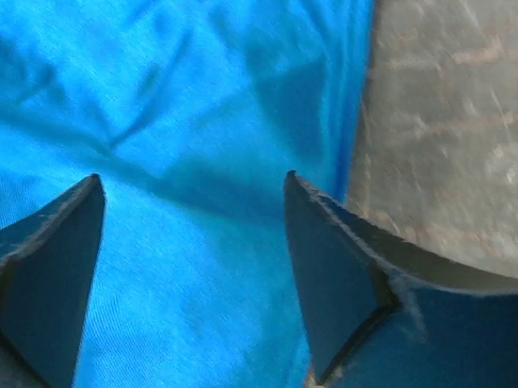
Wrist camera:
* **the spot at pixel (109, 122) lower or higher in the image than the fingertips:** higher
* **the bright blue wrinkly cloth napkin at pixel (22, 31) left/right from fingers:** 77 millimeters to the left
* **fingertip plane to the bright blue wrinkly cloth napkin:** 84 millimeters
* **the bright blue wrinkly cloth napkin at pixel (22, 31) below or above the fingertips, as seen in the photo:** above
